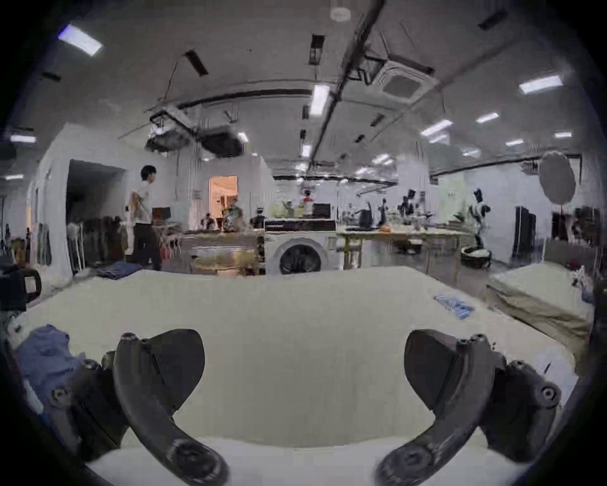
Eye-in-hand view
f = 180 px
How far into the scene is point [217, 173], counting from the camera? I need it in m. No need to be exact. Number only.
Answer:
5.8
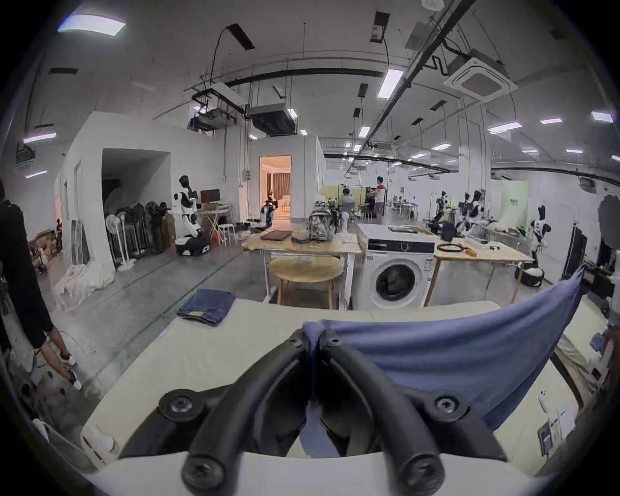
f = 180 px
How far into the scene is point [281, 119], counting from the camera? I need it in m. No need to be exact. Number only.
Answer:
4.3
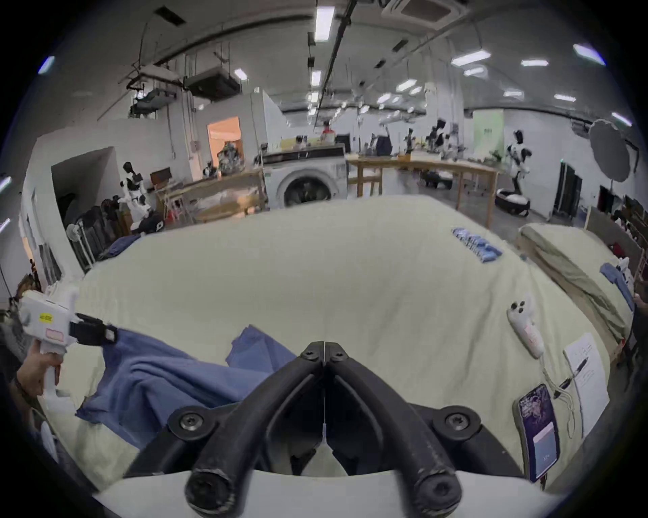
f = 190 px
How far into the scene is point [399, 370], counting from the camera? I need it in m. No need to be exact. Number only.
Answer:
0.2
